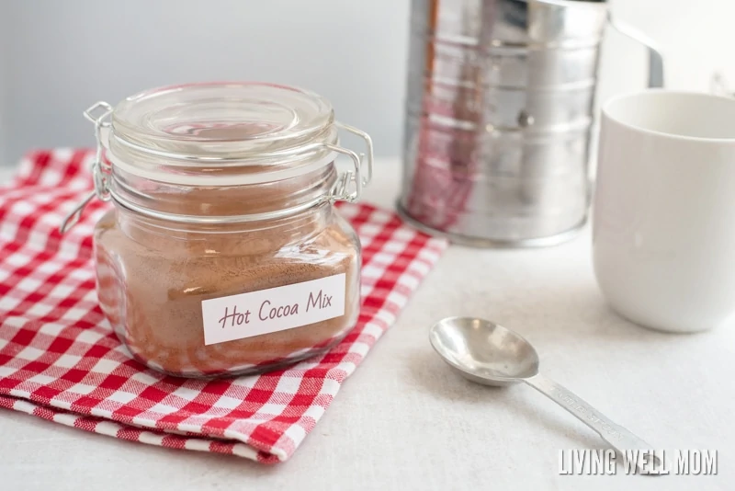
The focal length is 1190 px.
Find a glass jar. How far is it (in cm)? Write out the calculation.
Position in the image: (225, 226)
Opposite edges: (203, 85), (247, 372)
Apparent size = sqrt((247 - 203)^2 + (372 - 85)^2) = 290 px
True size ≈ 11.1 cm
Distance from the camera = focal length * true size / apparent size = 1190 * 11.1 / 290 = 45.5 cm
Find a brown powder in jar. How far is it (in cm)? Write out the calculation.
Position in the image: (218, 268)
Opposite edges: (98, 292), (357, 276)
Apparent size = sqrt((357 - 98)^2 + (292 - 276)^2) = 259 px
True size ≈ 9.9 cm
Distance from the camera = focal length * true size / apparent size = 1190 * 9.9 / 259 = 45.5 cm
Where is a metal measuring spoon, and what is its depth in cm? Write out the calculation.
Position in the image: (521, 365)
Opposite edges: (436, 323), (661, 461)
Apparent size = sqrt((661 - 436)^2 + (461 - 323)^2) = 264 px
True size ≈ 10.6 cm
Distance from the camera = focal length * true size / apparent size = 1190 * 10.6 / 264 = 47.8 cm
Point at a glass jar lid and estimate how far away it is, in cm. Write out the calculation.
Position in the image: (220, 140)
Opposite edges: (99, 140), (369, 137)
Apparent size = sqrt((369 - 99)^2 + (140 - 137)^2) = 270 px
True size ≈ 10.5 cm
Distance from the camera = focal length * true size / apparent size = 1190 * 10.5 / 270 = 46.3 cm
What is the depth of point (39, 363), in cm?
47.7
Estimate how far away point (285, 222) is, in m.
0.459
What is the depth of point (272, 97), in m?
0.495
